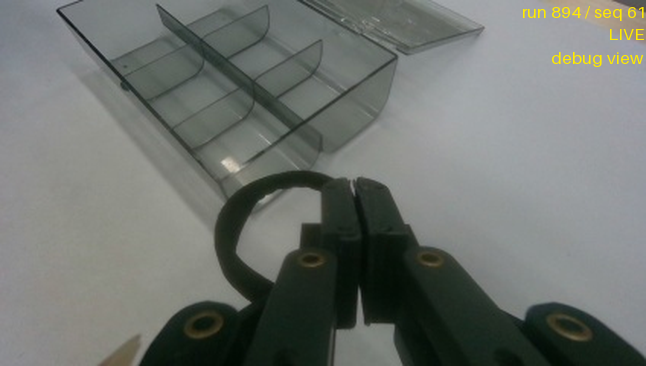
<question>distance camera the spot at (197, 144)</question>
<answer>0.207 m.</answer>
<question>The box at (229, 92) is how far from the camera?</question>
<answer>0.229 m.</answer>
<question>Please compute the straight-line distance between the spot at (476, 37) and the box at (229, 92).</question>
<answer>0.204 m.</answer>
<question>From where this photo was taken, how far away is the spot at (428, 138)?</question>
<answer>0.214 m.</answer>
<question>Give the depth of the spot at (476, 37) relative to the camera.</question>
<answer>0.271 m.</answer>
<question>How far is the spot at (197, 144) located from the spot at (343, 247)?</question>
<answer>0.161 m.</answer>
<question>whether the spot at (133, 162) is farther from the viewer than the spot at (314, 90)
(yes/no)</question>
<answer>No.</answer>
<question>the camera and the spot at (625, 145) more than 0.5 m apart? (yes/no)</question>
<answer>No.</answer>
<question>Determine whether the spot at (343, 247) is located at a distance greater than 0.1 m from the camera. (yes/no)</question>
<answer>No.</answer>
